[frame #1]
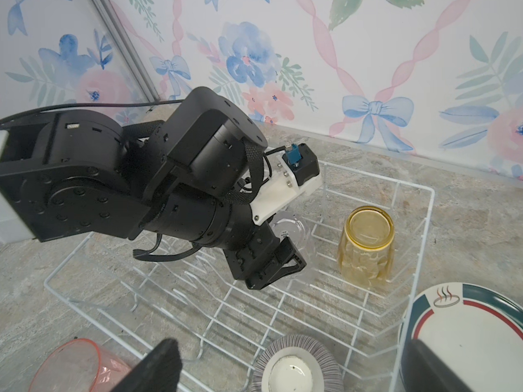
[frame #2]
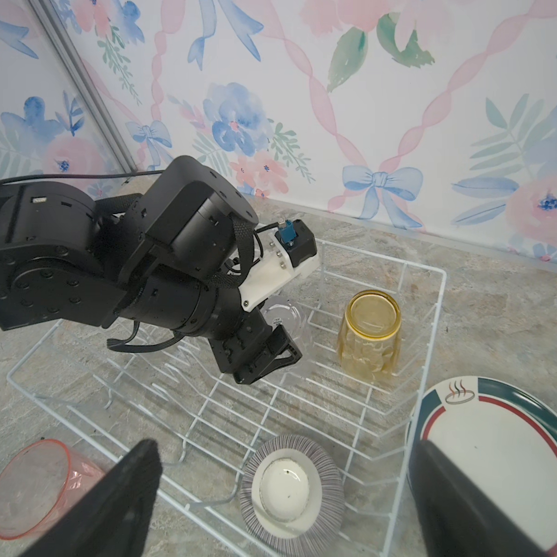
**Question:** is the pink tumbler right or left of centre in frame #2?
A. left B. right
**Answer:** A

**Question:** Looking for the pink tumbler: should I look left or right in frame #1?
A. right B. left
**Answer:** B

